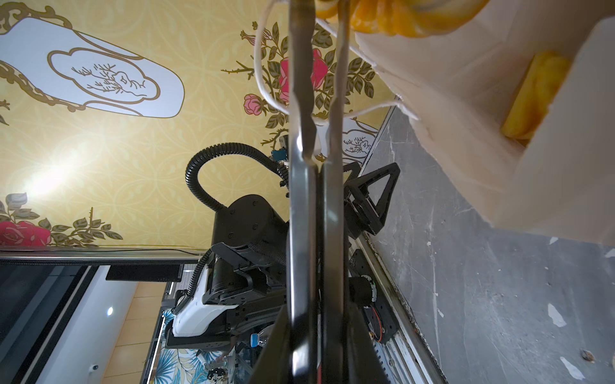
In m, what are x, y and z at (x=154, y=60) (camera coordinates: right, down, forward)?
(-0.292, -0.227, 0.395)

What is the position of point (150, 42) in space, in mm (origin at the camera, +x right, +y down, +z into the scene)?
(-288, -247, 380)

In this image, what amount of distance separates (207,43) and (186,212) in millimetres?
405

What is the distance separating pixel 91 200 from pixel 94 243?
0.150 metres

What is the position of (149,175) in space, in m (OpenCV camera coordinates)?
(-0.401, -0.039, 0.523)

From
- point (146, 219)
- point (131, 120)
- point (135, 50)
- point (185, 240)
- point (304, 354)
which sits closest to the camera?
point (304, 354)

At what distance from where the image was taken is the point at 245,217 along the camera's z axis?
226 mm

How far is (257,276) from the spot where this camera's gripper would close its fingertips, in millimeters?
204

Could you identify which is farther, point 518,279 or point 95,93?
point 95,93

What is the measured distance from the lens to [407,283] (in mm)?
447

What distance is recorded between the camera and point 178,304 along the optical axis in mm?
377

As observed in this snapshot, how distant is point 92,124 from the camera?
1.424ft

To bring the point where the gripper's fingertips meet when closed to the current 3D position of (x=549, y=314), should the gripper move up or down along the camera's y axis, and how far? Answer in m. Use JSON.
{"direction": "down", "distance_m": 0.084}

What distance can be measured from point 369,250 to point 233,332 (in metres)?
0.346

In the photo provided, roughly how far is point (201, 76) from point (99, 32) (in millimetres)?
154

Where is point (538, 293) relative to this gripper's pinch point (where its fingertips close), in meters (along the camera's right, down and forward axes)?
(0.275, 0.064, 0.170)

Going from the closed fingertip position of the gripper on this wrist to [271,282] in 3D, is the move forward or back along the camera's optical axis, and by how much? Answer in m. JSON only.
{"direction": "forward", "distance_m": 0.179}

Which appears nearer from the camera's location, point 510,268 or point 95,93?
point 510,268

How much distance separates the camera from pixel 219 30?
1.289 ft

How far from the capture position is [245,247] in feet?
0.703

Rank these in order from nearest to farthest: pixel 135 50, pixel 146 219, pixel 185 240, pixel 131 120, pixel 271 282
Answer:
1. pixel 271 282
2. pixel 135 50
3. pixel 131 120
4. pixel 146 219
5. pixel 185 240

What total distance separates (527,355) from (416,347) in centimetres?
17.5

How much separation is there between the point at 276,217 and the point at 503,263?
317mm

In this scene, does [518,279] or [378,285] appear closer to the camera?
[518,279]

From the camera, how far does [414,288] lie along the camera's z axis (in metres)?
0.432

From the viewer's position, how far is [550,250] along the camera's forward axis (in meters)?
0.259

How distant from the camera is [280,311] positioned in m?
0.087
